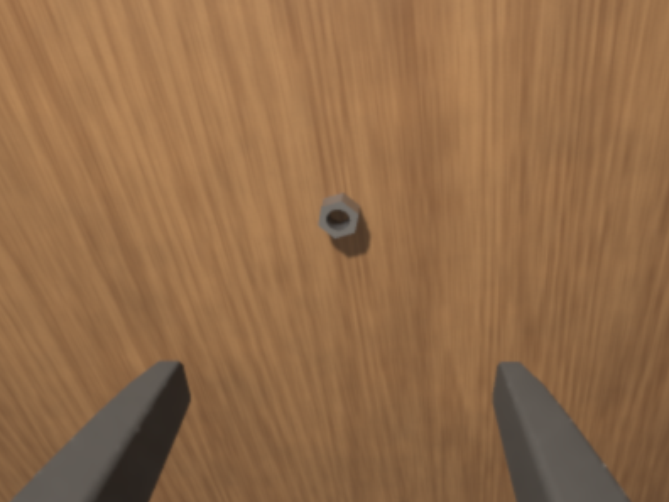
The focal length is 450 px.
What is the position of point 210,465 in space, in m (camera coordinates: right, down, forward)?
(-0.089, 0.159, 0.371)

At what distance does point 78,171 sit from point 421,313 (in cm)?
20.2

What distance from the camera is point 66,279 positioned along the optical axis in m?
0.29

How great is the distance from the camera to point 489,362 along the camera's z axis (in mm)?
286

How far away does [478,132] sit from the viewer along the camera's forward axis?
0.676 feet

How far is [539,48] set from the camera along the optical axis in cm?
18.2

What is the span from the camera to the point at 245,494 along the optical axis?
387 mm

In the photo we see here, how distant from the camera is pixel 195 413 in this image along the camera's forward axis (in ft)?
1.11

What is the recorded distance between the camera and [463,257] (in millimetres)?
246

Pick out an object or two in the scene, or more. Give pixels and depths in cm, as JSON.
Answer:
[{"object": "nut", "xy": [335, 223], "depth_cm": 23.9}]

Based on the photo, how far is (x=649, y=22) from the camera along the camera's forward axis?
17.0 centimetres

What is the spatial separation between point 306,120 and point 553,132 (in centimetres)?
12.0

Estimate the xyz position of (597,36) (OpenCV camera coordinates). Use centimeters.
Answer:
(11.6, -9.4, 17.6)
